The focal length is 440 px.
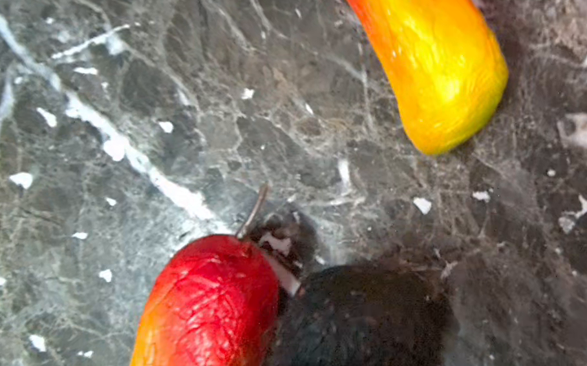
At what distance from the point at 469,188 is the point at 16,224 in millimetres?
163

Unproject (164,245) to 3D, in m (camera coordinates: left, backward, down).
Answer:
(0.042, -0.174, 0.020)

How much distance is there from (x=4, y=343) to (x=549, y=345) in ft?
0.63

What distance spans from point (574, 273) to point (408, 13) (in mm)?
94

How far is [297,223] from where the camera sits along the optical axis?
0.16m

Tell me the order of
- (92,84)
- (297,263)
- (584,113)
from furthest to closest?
(92,84), (297,263), (584,113)

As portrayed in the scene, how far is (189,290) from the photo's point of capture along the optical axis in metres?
0.14

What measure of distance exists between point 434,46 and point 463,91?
0.01m

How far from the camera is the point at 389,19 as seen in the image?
0.12 m

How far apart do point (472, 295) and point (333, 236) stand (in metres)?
0.05

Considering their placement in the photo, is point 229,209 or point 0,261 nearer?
point 229,209

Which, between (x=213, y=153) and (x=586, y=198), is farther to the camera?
(x=213, y=153)

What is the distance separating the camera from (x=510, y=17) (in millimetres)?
131

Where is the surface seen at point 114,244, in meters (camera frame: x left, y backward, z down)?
(0.059, -0.180, 0.020)

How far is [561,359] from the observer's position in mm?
127

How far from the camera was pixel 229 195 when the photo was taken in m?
0.17

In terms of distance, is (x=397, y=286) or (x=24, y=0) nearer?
(x=397, y=286)

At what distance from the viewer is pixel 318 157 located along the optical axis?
0.15 metres

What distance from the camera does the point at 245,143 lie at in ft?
0.54

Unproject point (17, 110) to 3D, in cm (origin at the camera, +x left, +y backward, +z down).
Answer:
(9.4, -19.2, -2.5)

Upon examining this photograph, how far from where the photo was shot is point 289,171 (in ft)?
0.52

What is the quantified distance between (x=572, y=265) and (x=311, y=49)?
0.11 meters

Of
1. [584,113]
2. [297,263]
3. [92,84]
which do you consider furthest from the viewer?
[92,84]
